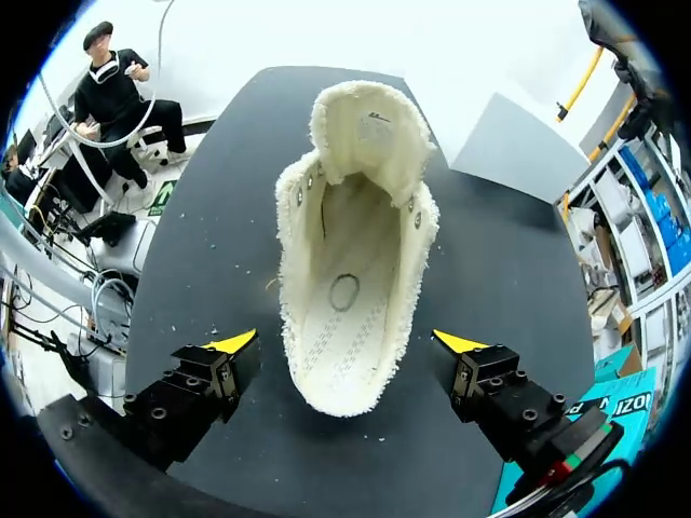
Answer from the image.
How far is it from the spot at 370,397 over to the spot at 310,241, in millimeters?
Just about 109 mm.
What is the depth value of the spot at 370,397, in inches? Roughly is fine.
That's 5 in.
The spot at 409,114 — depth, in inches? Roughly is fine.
About 4 in from the camera.
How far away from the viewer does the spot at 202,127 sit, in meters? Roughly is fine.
Somewhere near 1.28 m.
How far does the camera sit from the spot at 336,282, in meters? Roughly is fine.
That's 0.18 m.
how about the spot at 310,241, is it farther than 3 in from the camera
yes
